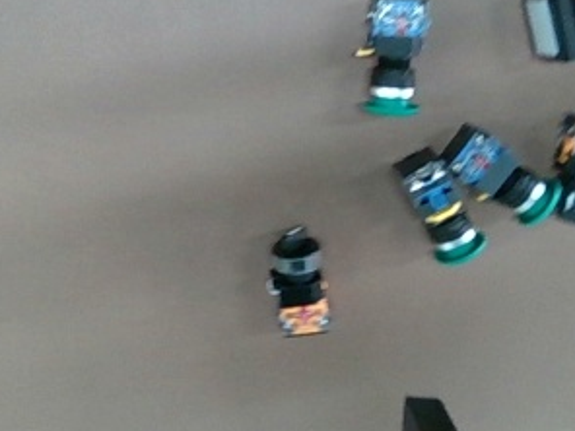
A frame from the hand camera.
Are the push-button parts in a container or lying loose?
Lying loose
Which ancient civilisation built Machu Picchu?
The Inca
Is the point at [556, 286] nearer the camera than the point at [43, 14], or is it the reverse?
The point at [43, 14] is the nearer one.
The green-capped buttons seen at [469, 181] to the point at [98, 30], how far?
Best guess: 27.4 cm.
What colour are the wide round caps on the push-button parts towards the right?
Green
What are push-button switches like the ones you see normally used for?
Controlling electrical equipment
